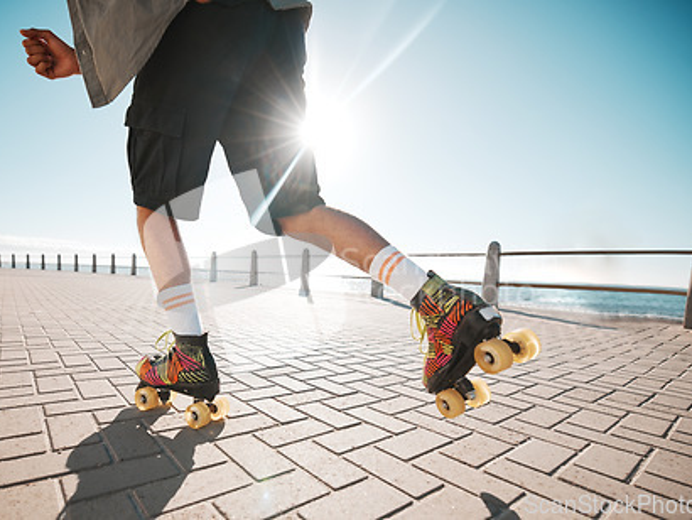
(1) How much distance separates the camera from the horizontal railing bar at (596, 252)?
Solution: Roughly 411.1 cm from the viewpoint.
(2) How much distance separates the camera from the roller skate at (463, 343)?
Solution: Roughly 97.8 cm from the viewpoint.
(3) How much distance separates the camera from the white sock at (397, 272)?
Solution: Roughly 108.9 cm from the viewpoint.
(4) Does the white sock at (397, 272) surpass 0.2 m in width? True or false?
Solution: False.
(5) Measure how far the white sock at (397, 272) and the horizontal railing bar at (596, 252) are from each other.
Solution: roughly 372.3 cm
